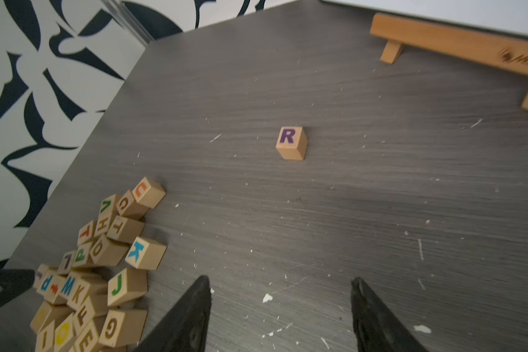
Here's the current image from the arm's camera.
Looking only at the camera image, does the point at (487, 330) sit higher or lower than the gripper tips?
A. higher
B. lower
B. lower

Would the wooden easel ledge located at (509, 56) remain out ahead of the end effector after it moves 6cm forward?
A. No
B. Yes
B. Yes

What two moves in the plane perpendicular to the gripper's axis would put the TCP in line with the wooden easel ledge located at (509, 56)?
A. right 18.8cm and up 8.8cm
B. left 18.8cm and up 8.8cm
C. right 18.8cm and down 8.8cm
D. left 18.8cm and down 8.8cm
A. right 18.8cm and up 8.8cm

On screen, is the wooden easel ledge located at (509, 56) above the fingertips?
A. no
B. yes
B. yes

